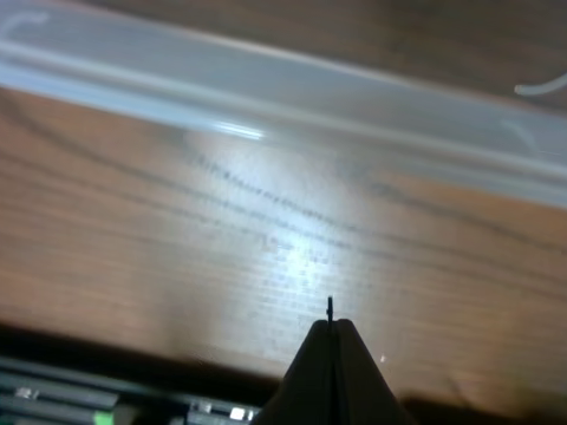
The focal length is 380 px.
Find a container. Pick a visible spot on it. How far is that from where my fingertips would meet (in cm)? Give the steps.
Where the fingertips would meet: pixel (329, 351), depth ≈ 9.5 cm
Container: pixel (70, 52), depth ≈ 17.9 cm
Forward = object depth - fingertip depth = 17.9 - 9.5 = 8.4 cm
Right of the fingertips ≈ -12.3 cm
Down from the fingertips ≈ -10.9 cm
Distance = √(forward² + right² + down²) = √(8.4² + (-12.3)² + (-10.9)²) = 18.5 cm
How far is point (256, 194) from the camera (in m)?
0.20
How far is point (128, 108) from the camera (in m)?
0.19
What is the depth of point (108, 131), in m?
0.19
